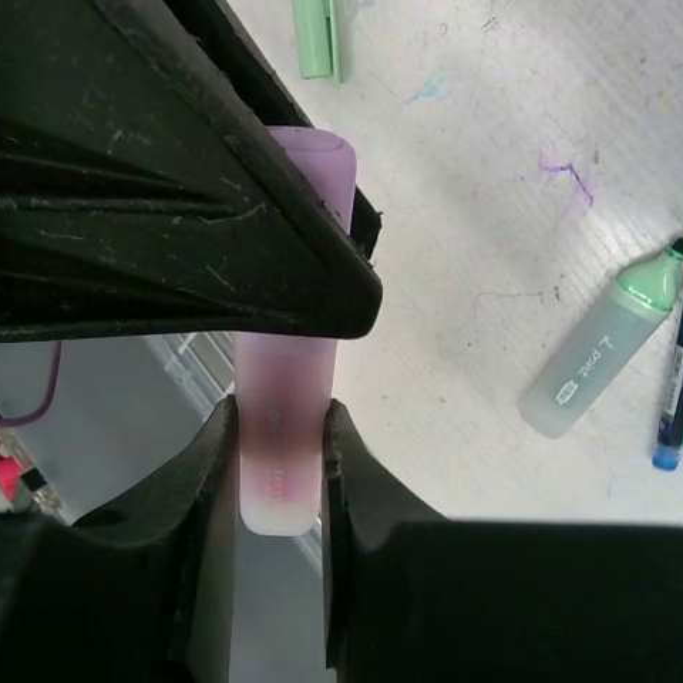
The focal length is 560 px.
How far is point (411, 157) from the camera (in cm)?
25.7
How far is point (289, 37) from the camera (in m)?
0.271
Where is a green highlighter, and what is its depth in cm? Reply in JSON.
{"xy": [312, 24], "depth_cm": 24.0}
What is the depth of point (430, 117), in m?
0.244
